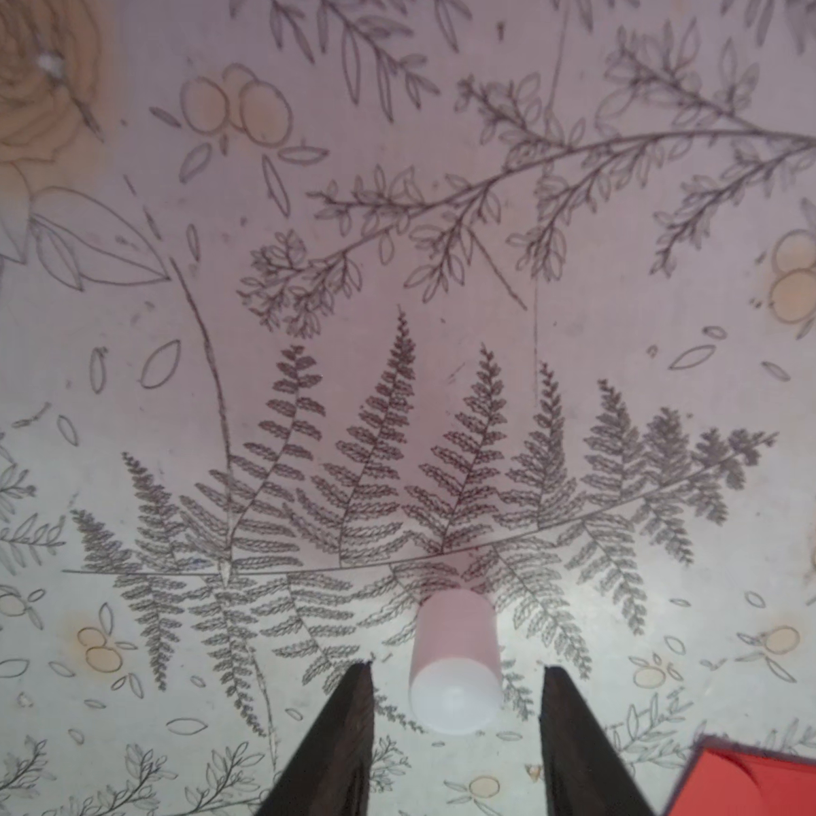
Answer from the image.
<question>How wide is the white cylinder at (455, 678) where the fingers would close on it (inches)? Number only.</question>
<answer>0.7</answer>
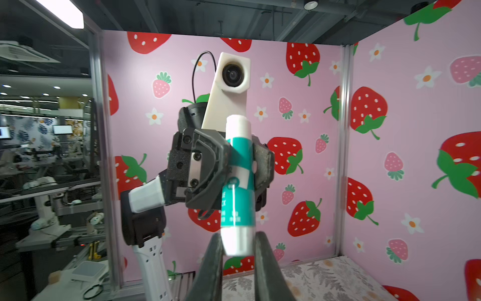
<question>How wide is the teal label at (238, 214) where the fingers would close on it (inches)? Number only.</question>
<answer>0.7</answer>
